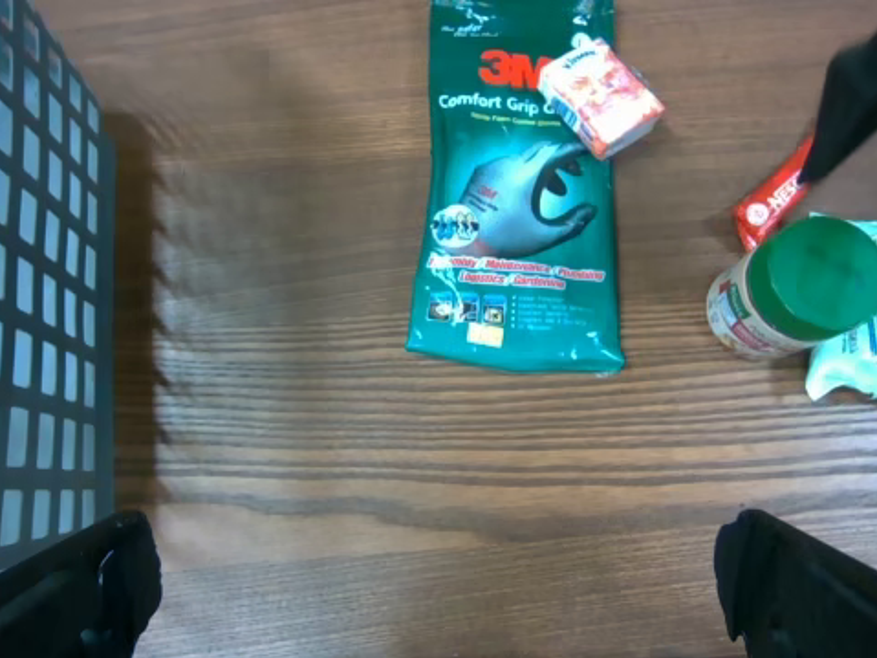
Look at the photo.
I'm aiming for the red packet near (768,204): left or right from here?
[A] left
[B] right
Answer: B
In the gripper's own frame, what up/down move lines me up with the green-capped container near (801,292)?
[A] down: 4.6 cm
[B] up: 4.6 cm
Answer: A
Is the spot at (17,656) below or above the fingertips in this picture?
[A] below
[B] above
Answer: A
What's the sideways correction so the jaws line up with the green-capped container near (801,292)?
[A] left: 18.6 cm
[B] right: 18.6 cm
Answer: B
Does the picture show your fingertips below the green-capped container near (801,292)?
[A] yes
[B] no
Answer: A
